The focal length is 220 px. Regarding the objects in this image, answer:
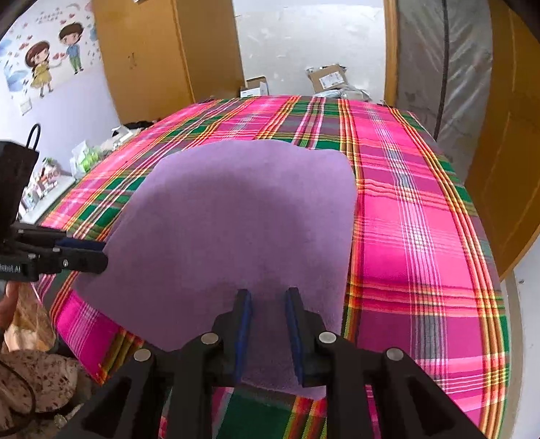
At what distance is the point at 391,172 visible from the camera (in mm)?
255

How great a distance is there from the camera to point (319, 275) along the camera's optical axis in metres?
0.13

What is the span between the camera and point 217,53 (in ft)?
3.41

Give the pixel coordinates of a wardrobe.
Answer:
(143, 48)

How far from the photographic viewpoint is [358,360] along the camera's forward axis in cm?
5.8

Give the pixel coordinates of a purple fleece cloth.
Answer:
(242, 214)

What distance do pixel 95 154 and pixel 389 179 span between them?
1.12m

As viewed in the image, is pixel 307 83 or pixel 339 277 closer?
pixel 339 277

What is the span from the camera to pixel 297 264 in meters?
0.13

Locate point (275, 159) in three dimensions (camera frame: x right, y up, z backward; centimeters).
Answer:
(0.5, 5.9, -21.2)

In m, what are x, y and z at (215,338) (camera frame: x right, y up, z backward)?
(-0.021, -0.044, -0.072)

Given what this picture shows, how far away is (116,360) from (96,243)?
0.11m

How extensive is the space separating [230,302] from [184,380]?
2.84 inches

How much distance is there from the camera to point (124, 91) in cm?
108.6

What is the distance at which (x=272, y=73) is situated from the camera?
1275mm

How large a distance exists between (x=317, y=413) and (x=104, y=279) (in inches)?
7.20

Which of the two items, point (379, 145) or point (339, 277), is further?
point (379, 145)

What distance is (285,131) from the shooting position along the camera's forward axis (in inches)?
14.68

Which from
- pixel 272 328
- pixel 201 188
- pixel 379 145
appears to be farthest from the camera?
pixel 379 145
